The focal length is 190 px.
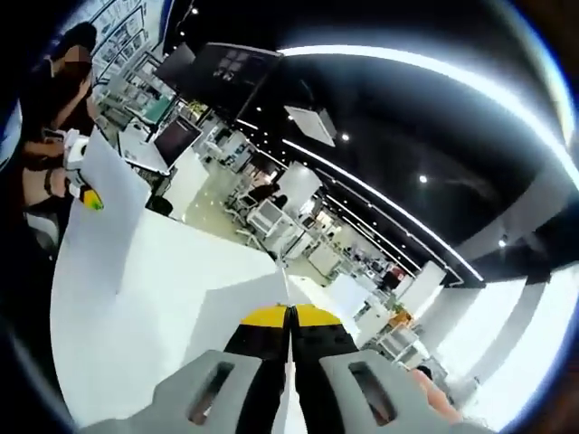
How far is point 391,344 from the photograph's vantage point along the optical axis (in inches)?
86.43

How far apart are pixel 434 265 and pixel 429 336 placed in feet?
6.960

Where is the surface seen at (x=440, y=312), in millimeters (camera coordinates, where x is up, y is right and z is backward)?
(-2665, 4292, -3681)

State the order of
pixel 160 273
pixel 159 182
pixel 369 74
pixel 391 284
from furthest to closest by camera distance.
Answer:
pixel 391 284
pixel 369 74
pixel 159 182
pixel 160 273

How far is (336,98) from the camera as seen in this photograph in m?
2.490

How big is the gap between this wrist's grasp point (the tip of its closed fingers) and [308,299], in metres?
0.689

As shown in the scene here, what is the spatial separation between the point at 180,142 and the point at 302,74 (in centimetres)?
269.1

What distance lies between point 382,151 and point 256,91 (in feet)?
9.750

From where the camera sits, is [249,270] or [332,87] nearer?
[249,270]

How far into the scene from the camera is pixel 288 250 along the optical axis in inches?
163.99

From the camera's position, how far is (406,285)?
4696 millimetres

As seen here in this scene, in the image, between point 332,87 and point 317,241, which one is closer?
point 332,87

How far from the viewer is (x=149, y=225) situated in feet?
1.878

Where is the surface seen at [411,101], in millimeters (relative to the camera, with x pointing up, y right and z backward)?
(1376, 1413, -1568)

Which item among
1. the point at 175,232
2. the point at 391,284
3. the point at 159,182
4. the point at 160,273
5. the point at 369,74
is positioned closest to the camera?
the point at 160,273

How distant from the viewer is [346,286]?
3.255 ft

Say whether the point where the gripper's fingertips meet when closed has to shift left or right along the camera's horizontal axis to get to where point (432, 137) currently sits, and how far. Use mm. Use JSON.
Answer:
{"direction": "right", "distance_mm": 1826}

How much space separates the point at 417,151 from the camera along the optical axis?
222.5 cm

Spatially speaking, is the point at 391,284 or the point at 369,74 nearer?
the point at 369,74

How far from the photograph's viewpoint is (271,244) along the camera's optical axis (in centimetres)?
390.2

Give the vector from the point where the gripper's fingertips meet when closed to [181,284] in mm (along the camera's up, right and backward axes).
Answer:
(-143, -342, -360)

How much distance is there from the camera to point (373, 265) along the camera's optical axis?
200.57 inches

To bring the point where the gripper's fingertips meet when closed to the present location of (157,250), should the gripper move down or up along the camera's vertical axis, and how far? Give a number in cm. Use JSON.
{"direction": "down", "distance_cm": 4.9}

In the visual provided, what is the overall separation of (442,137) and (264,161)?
4.470 m

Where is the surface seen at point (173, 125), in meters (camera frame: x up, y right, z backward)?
(0.519, -0.643, -0.808)

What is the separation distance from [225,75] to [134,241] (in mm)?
774

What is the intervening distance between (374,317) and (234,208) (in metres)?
3.722
